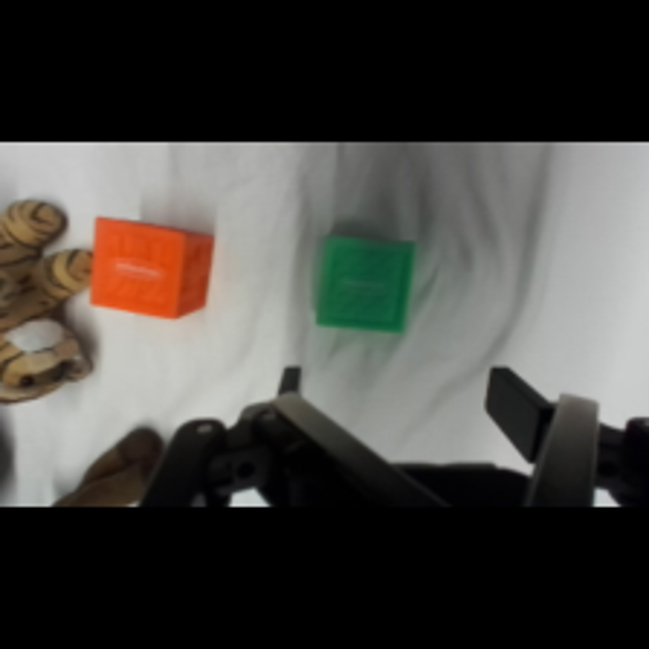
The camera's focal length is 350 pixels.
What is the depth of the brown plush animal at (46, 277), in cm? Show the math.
True size ≈ 12.8 cm
Edges: (46, 207), (46, 392)
Size in the image = 392 - 207 = 185 px
Distance = focal length * true size / size in the image = 350 * 12.8 / 185 = 24.2 cm
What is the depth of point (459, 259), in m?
0.25
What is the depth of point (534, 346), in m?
0.26
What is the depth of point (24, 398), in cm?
23.4
